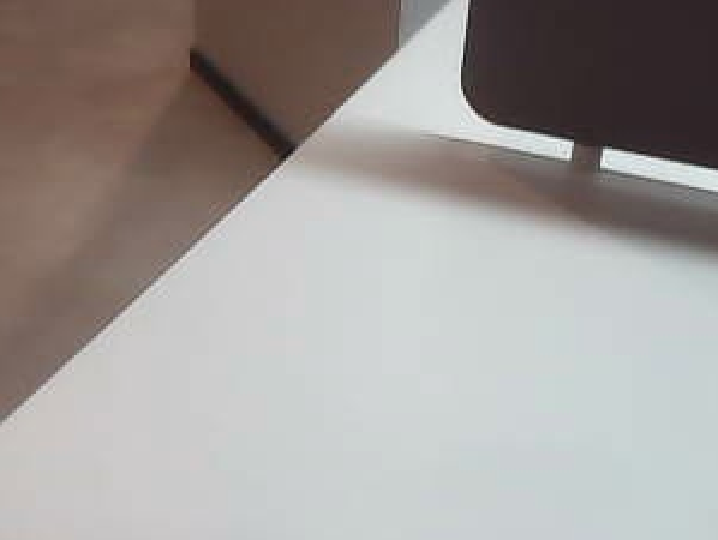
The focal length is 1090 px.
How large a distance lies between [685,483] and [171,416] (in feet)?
0.795

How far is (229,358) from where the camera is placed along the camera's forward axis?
1.836 ft

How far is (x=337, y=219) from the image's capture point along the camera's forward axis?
0.705m

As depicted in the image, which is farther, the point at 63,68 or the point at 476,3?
the point at 63,68

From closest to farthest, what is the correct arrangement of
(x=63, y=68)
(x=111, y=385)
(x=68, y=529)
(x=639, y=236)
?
(x=68, y=529), (x=111, y=385), (x=639, y=236), (x=63, y=68)

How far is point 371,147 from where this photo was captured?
0.810 meters

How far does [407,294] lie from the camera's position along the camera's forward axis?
626 mm

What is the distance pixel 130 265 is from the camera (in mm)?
2054

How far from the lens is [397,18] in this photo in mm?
2063

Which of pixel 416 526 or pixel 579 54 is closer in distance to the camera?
pixel 416 526

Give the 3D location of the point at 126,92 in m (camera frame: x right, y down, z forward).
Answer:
(-0.565, -0.430, 2.765)

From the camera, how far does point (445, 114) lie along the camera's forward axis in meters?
0.878

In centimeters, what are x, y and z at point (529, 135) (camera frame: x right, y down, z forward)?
(13.2, -10.4, 84.8)

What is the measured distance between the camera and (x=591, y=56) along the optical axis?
0.733 m

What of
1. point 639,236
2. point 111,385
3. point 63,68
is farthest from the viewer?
point 63,68

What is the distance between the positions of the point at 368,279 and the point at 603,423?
176mm

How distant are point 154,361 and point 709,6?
1.352 ft

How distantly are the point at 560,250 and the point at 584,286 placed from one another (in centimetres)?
4.5

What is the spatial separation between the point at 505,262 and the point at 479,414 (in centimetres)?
16.2

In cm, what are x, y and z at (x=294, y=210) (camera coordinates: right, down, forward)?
(-4.1, -3.8, 71.1)

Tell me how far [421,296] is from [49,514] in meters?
0.254

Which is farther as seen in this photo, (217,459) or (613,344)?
(613,344)

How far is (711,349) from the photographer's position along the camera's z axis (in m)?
0.594
